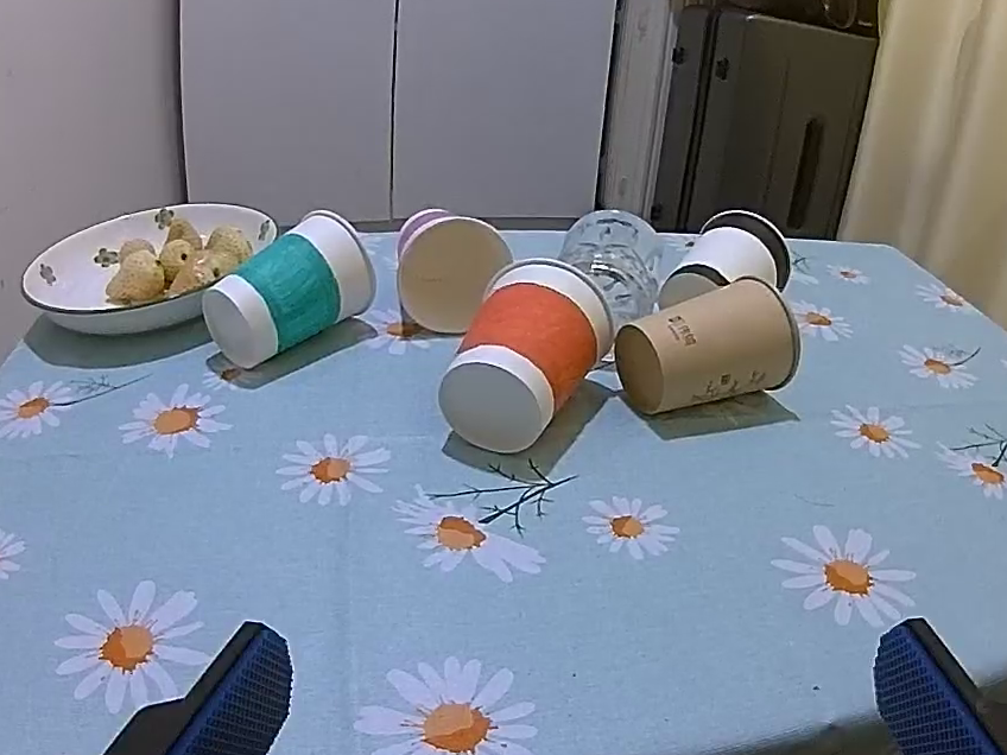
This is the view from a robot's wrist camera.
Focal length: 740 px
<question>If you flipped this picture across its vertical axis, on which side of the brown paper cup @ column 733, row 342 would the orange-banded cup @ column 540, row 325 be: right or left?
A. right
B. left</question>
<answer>A.</answer>
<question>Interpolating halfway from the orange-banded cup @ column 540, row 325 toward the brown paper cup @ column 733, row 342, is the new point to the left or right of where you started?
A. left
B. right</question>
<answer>B.</answer>
